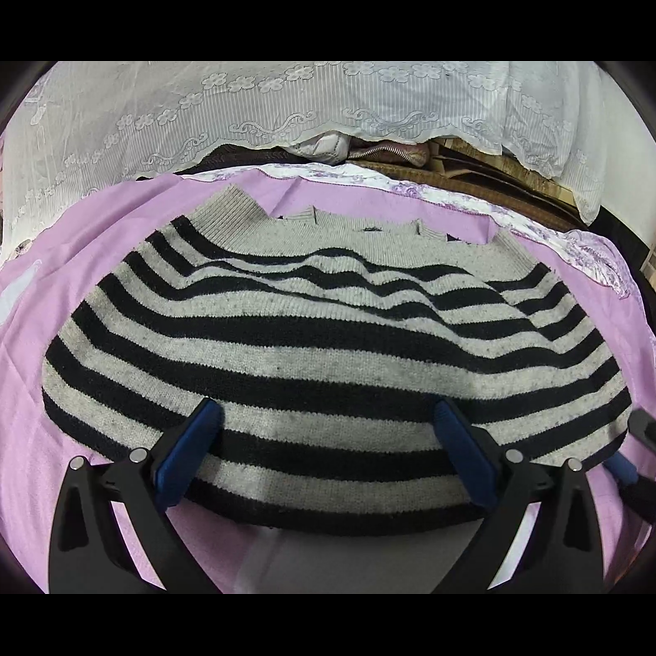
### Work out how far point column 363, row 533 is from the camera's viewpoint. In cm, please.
7.6 cm

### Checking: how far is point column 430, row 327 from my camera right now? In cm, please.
12.4 cm

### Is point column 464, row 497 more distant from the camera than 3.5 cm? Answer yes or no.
Yes

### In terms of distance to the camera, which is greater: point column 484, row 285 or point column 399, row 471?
Point column 484, row 285

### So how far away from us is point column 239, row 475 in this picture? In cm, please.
8.7 cm

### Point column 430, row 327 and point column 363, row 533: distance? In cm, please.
10.2 cm

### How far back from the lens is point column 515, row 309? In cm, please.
15.5 cm

